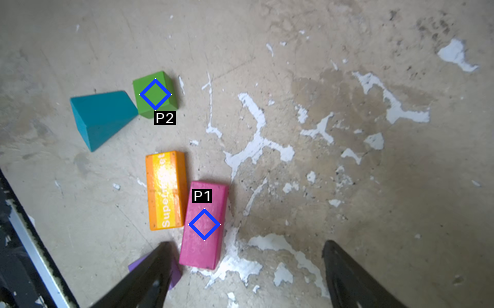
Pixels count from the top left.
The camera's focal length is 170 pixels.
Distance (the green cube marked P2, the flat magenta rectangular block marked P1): 11 centimeters
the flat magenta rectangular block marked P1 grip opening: 3 centimeters
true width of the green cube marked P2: 3 centimeters
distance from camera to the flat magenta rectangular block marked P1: 14 centimeters
